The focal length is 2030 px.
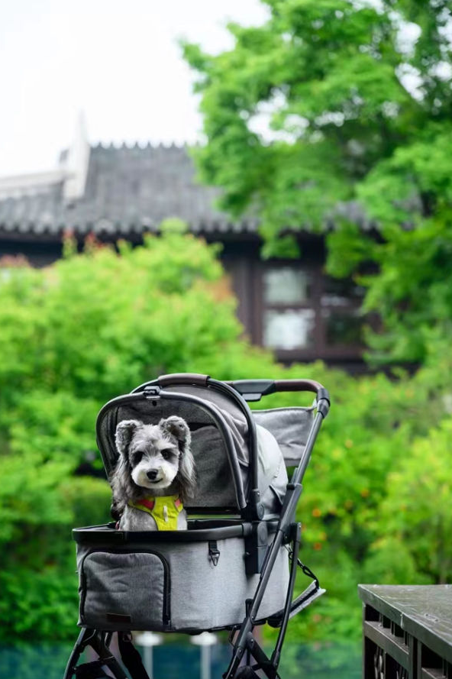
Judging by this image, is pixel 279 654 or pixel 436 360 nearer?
pixel 279 654

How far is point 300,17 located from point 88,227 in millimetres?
7700

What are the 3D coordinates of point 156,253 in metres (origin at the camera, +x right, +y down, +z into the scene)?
(-0.74, -0.92, 21.78)

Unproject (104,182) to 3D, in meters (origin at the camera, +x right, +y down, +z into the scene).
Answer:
(-1.78, -2.31, 29.81)

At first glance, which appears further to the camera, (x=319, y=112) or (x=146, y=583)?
(x=319, y=112)

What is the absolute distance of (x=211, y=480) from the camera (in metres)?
7.50

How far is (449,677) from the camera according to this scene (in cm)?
517

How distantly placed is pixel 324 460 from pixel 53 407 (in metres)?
2.69

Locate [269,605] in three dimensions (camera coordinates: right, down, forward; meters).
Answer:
(0.16, 0.95, 7.23)

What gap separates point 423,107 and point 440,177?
2.18 metres

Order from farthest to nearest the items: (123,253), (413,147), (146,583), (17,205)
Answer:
(17,205) → (123,253) → (413,147) → (146,583)

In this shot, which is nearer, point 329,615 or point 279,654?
point 279,654

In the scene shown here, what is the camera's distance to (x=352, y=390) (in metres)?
21.8

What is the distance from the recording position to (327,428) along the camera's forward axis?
20.5 meters

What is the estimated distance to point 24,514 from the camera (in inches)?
772

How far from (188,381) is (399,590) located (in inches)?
41.6

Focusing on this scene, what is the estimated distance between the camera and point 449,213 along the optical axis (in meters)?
19.4

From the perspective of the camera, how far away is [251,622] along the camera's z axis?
21.7ft

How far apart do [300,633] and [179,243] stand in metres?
4.75

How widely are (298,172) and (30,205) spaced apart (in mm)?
8184

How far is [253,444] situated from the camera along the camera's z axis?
23.0 ft

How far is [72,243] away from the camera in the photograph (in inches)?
945

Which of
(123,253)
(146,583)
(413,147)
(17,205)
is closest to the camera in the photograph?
(146,583)
